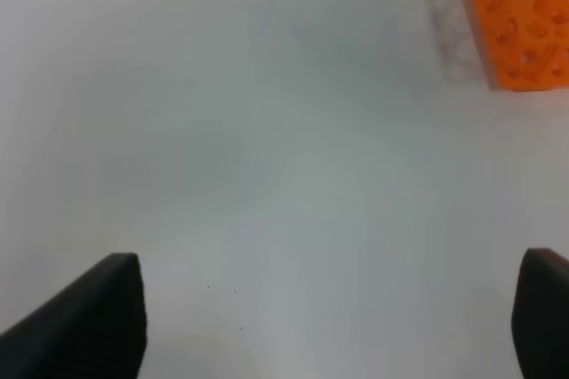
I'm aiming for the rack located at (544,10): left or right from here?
Right
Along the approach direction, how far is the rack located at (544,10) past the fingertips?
~31.4 cm
